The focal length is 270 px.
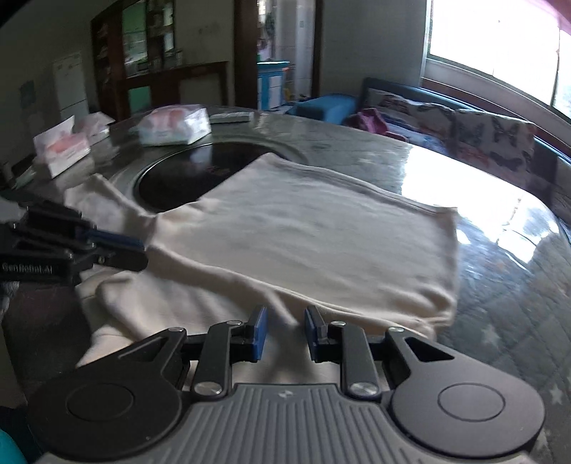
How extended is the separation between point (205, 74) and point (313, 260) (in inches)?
99.52

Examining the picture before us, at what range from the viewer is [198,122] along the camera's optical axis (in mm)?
455

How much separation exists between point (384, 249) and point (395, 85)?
1809mm

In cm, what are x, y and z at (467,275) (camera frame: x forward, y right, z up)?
(22.0, 18.4, -2.8)

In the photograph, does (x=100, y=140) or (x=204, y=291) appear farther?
(x=100, y=140)

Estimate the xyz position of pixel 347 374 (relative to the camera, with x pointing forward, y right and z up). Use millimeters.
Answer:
(64, 17, -34)

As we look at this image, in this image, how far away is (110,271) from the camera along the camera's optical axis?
202 millimetres

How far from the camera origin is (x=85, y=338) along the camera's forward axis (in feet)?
0.522

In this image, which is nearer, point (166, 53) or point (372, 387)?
point (372, 387)

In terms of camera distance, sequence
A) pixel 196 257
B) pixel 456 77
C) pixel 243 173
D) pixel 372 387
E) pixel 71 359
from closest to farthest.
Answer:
pixel 372 387, pixel 71 359, pixel 196 257, pixel 243 173, pixel 456 77

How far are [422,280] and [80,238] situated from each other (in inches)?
10.97

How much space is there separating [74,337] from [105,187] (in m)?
0.248

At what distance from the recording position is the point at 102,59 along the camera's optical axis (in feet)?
8.467

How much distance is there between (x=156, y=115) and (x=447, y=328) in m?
0.562

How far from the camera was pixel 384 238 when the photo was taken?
25.2 cm

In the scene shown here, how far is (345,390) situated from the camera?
0.057m

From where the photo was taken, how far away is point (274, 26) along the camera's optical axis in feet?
9.545

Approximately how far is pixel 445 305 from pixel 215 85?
267.5cm

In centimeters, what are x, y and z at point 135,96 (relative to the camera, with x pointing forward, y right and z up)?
(294.5, -214.8, 217.7)

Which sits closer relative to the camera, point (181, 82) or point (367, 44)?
point (367, 44)

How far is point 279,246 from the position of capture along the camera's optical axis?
241 millimetres

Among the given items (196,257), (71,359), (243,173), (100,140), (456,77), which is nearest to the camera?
(71,359)

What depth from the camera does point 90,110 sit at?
301.7cm
